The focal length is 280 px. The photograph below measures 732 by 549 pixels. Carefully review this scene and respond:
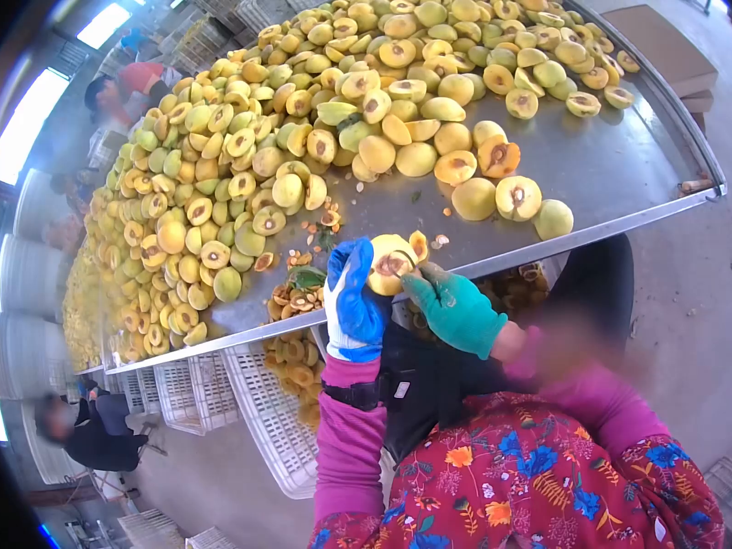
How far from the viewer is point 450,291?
0.896 ft

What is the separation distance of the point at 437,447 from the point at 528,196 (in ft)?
1.194

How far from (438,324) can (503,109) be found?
458 millimetres

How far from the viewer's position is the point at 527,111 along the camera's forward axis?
38.0 cm

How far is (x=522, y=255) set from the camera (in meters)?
0.331

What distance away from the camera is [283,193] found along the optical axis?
493mm

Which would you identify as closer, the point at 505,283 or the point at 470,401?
the point at 470,401

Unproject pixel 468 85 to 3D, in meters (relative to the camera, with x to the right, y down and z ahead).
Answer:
(0.182, -0.359, 0.416)

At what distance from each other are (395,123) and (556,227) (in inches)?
11.76

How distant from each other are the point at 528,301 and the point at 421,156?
1.195 ft

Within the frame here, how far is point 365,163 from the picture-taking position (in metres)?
0.452

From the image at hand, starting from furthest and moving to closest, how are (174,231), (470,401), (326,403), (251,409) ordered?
(251,409) → (174,231) → (470,401) → (326,403)

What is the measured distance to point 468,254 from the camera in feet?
1.349

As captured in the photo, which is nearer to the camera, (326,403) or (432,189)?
(326,403)

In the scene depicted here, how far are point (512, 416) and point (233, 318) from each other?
1.876 feet

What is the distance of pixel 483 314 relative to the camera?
0.838ft

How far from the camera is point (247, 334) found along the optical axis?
49.2cm

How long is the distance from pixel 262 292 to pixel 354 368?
1.155 feet

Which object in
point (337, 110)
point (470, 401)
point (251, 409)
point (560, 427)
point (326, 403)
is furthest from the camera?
point (251, 409)

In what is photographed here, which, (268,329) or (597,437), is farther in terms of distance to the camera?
(268,329)

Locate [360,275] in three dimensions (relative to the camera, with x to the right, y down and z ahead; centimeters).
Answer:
(-0.6, 0.1, 27.7)

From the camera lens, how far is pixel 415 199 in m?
0.459

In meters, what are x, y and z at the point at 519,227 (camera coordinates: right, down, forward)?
(0.241, -0.076, 0.394)
